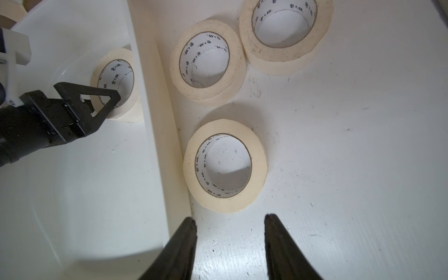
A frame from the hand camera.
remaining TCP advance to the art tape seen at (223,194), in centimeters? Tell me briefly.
Roughly 9.9 cm.
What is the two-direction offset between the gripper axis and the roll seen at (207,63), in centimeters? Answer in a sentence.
The in-plane displacement from the gripper axis to the roll seen at (207,63) amounts to 3.4 cm to the left and 7.4 cm up.
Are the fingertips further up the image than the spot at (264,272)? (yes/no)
Yes.
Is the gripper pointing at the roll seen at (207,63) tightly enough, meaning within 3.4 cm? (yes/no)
no
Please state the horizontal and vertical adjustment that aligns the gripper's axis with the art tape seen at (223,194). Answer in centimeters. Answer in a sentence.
The gripper should go 0.5 cm to the left and 7.6 cm down.
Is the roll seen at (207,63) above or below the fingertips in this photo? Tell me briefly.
The roll seen at (207,63) appears above the fingertips in the photo.
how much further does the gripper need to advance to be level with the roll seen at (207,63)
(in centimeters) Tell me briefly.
22.9 cm or so.
